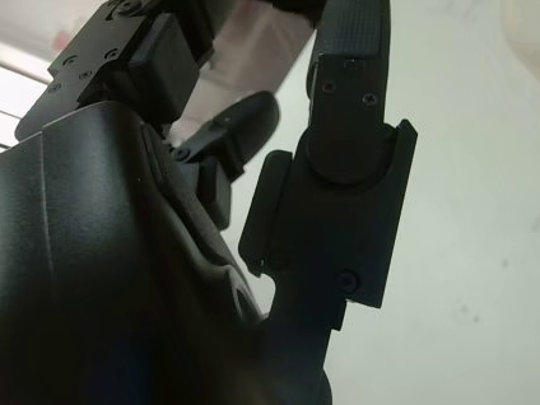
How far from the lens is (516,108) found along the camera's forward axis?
0.254 metres

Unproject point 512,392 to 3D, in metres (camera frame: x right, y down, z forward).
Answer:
(0.130, 0.102, 0.203)

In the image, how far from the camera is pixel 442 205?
274 mm

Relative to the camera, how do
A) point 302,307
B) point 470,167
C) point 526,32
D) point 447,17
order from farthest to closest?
point 447,17 > point 470,167 > point 526,32 > point 302,307

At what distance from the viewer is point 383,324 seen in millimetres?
282

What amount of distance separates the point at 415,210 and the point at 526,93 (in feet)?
0.344

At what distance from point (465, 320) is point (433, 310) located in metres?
0.022

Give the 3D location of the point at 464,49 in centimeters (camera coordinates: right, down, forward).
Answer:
(15.5, -12.2, 30.4)

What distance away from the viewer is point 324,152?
3.23 inches

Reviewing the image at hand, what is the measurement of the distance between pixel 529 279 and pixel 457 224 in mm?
56

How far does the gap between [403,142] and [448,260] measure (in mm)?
203

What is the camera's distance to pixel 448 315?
245 millimetres

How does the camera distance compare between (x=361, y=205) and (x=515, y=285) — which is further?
(x=515, y=285)

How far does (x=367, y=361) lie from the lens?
0.283m

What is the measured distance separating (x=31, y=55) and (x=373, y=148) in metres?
4.513

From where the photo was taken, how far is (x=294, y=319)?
0.255 ft

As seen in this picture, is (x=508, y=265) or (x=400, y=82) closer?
(x=508, y=265)

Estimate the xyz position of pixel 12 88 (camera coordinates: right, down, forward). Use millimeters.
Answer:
(-2499, -1105, 3607)

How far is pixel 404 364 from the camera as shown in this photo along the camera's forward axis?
0.258 m

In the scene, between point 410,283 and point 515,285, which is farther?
point 410,283

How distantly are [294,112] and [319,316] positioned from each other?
17.40 inches

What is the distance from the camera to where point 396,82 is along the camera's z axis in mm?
355

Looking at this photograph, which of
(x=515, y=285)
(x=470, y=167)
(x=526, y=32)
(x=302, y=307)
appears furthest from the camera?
(x=470, y=167)
